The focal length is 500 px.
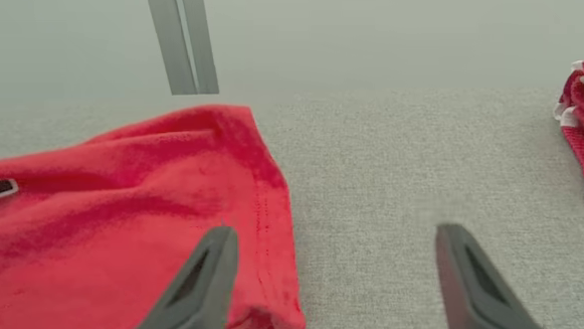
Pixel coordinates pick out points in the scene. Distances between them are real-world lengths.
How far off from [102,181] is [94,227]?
2.8 centimetres

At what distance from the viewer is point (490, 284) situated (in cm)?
8.8

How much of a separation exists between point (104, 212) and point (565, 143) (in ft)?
0.992

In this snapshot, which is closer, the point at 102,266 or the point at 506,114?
the point at 102,266

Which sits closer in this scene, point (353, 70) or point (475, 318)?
point (475, 318)

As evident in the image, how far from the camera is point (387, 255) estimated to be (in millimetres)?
252

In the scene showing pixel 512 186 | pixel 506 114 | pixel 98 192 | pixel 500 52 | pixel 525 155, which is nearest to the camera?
pixel 98 192

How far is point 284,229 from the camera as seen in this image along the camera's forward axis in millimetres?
241

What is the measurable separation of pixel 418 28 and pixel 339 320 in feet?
1.956

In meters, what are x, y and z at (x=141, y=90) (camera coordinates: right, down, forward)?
(-0.238, -0.116, 0.805)

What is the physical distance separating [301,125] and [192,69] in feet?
1.445

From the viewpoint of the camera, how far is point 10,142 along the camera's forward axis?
0.397m

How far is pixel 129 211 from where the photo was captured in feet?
0.783

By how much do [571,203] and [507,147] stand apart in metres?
0.069

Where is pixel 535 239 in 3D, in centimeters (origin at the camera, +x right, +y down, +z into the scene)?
(12.9, 4.0, 25.5)

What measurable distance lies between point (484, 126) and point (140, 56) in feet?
1.872

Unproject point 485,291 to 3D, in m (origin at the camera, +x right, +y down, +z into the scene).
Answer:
(0.035, 0.023, 0.088)

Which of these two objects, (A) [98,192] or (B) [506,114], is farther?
(B) [506,114]

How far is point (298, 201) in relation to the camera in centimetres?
29.8

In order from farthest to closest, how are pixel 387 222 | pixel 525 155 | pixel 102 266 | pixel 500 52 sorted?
1. pixel 500 52
2. pixel 525 155
3. pixel 387 222
4. pixel 102 266

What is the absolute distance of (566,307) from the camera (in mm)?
216

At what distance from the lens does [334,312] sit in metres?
0.223

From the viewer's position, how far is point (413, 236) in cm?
26.3
